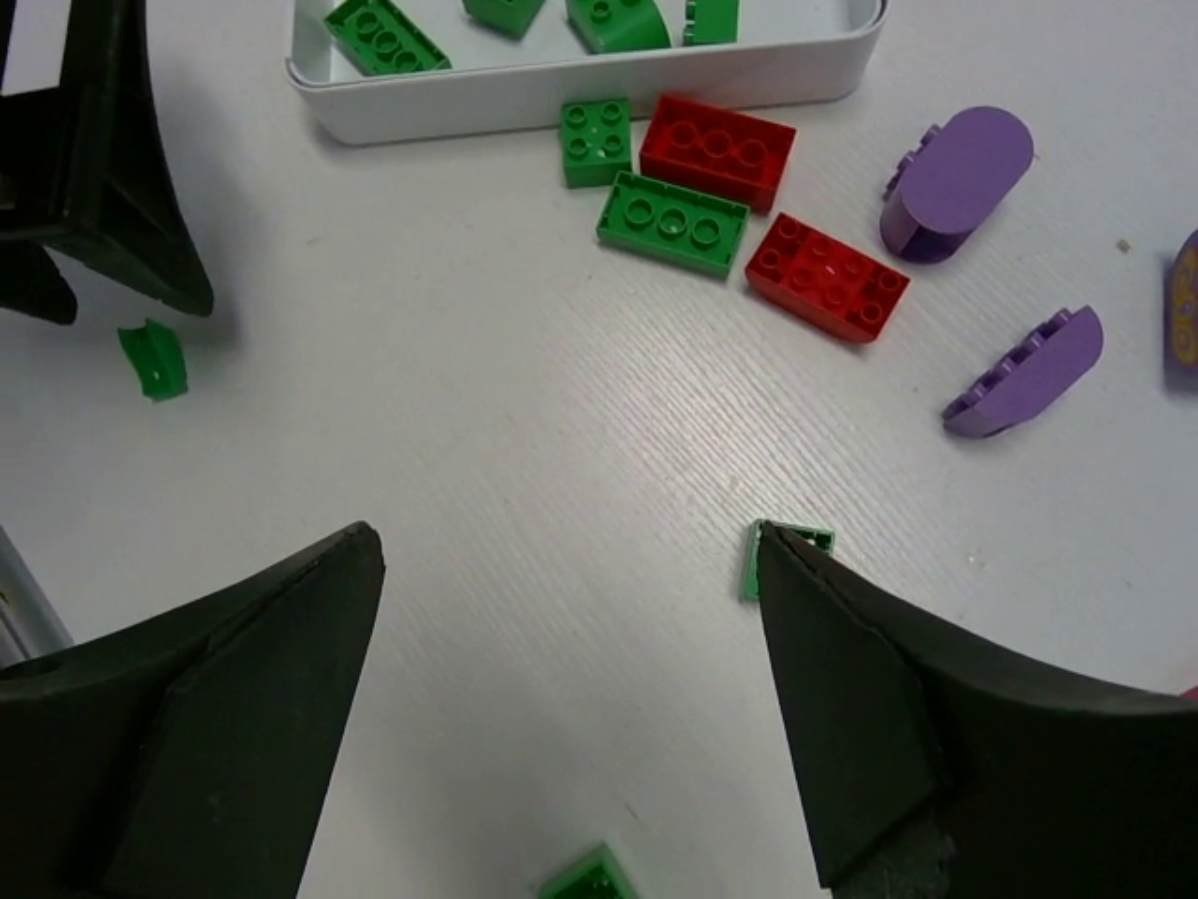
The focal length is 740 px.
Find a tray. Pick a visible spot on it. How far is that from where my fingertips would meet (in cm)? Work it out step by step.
Where the fingertips would meet: at (568, 542), depth ~ 14.9 cm
Tray: at (800, 51), depth ~ 31.2 cm
Forward = object depth - fingertip depth = 31.2 - 14.9 = 16.3 cm
Right of the fingertips ~ 9.2 cm
Down from the fingertips ~ -19.2 cm
Total distance = sqrt(forward**2 + right**2 + down**2) = sqrt(16.3**2 + 9.2**2 + (-19.2)**2) = 26.8 cm
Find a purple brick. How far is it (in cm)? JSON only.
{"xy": [1062, 347], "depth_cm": 28.6}
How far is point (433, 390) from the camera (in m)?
0.341
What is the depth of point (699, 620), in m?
0.312
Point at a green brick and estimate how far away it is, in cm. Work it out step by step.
Position in the image: (659, 220)
Edges: (606, 203), (739, 243)
Size in the image = sqrt((739 - 606)**2 + (243 - 203)**2) = 139 px
True size ~ 6.4 cm
Depth = focal length * true size / size in the image = 740 * 6.4 / 139 = 34.1 cm
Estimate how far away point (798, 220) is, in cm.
33.8
